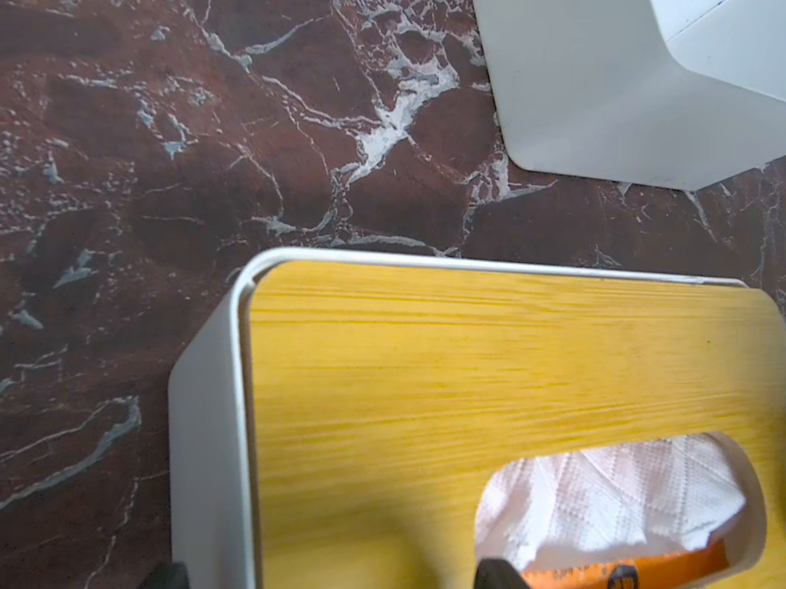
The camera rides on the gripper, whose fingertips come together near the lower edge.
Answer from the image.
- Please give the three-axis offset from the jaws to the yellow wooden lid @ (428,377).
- 2.2cm to the right, 2.2cm up and 3.1cm forward
